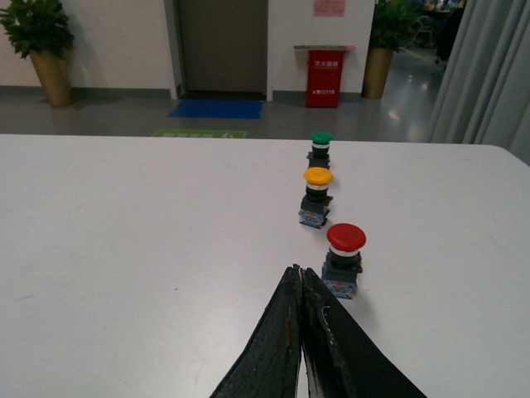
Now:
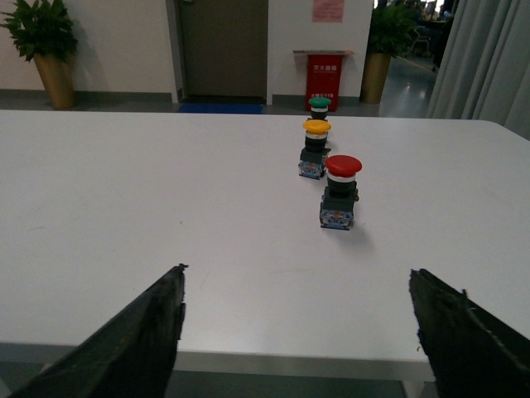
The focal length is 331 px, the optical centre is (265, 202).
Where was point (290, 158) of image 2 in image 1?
[290, 198]
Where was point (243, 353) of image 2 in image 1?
out of view
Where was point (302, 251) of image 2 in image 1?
hidden
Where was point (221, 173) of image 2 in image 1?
[218, 220]
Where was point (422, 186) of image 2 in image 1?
[428, 237]
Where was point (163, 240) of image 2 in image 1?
[157, 313]
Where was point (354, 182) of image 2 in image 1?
[357, 255]
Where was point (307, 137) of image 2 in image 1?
[308, 187]
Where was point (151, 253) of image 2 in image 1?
[143, 330]
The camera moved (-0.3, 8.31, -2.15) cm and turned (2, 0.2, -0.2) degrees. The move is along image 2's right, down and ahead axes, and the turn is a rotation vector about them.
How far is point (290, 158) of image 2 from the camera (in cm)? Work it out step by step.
Match in image 1: (290, 198)
Lens distortion: small
Without the rotation = (290, 198) rotated by (-2, -0.2, 0.2) degrees = (289, 210)
Parallax in y = 210 - 158 = 52 px
Pixels from centre = 210 - 202 = 8 px
Depth = (focal length * move down - pixels from centre * move ahead) / parallax = (331 * 8.31 - 8 * (-2.15)) / 52 = (2750.61 - (-17.2)) / 52 = 2767.81 / 52 = 53.2 cm
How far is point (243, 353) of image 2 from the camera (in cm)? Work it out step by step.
Match in image 1: out of view, so can't triangulate
Depth: about 24.0 cm
